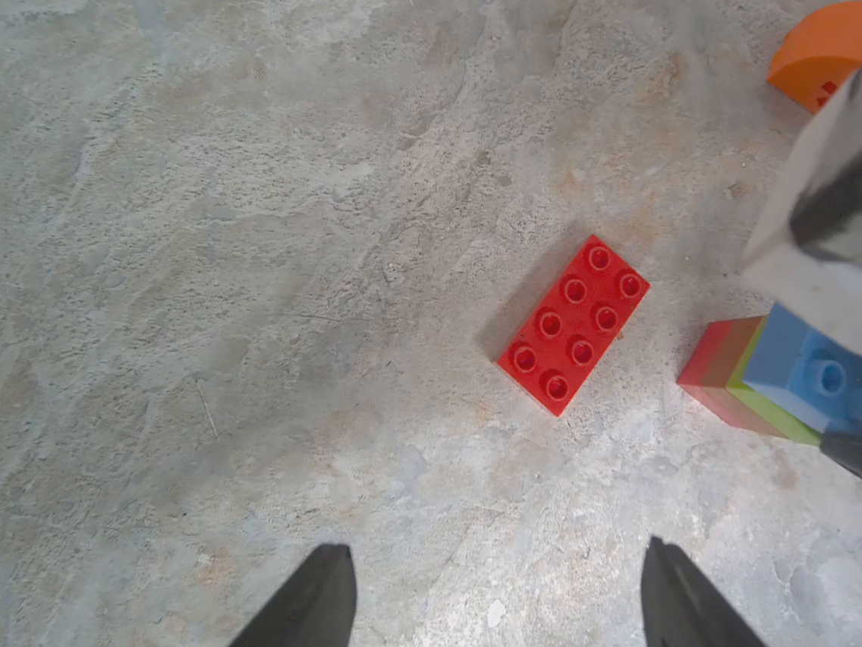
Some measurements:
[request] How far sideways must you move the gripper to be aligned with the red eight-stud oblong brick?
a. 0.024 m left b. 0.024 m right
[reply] b. 0.024 m right
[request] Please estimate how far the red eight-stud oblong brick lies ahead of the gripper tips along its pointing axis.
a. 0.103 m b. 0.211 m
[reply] a. 0.103 m
